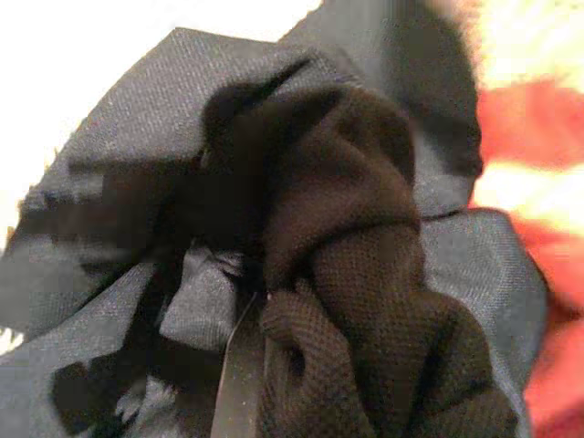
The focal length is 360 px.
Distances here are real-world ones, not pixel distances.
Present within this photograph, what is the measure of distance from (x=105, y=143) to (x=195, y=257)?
45 mm

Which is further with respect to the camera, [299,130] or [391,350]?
[299,130]

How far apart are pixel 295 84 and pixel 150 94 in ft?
0.123

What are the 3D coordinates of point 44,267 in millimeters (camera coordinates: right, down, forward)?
(-73, 14, 105)

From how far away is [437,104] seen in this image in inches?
5.51

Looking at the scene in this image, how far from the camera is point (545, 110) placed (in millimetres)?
146

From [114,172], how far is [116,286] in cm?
3.8

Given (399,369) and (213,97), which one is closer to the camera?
(399,369)

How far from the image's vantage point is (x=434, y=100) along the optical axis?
139 millimetres

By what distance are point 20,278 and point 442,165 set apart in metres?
0.150

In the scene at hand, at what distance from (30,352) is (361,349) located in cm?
9.9

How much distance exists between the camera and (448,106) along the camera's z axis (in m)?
0.141

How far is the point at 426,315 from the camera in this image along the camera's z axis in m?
0.067

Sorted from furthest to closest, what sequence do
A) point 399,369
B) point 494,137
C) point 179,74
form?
point 494,137
point 179,74
point 399,369

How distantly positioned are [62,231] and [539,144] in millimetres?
176

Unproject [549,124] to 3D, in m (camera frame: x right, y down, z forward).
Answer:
(0.107, -0.040, 0.144)

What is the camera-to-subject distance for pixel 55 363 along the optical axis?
0.343 feet

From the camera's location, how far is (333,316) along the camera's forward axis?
72mm

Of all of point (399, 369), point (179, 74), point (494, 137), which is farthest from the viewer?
point (494, 137)

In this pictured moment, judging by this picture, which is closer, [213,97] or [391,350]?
[391,350]

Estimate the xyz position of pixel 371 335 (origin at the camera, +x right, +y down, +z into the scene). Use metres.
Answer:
(0.016, 0.021, 0.068)

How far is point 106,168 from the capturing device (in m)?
0.095

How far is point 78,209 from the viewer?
3.90 inches
